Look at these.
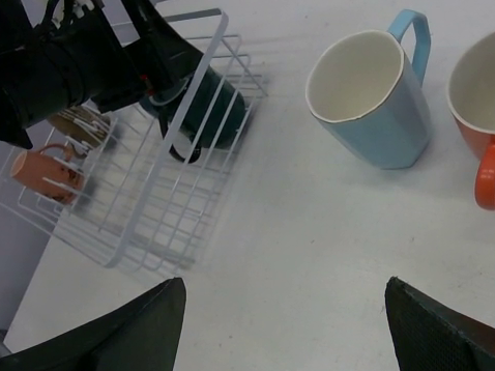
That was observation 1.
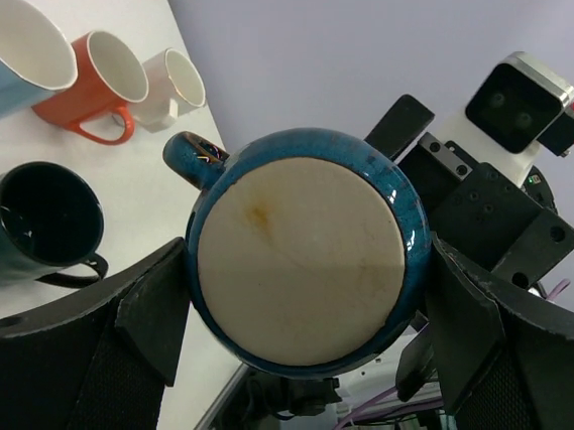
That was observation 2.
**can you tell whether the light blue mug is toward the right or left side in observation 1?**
Right

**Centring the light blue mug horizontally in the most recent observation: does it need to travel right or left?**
Right

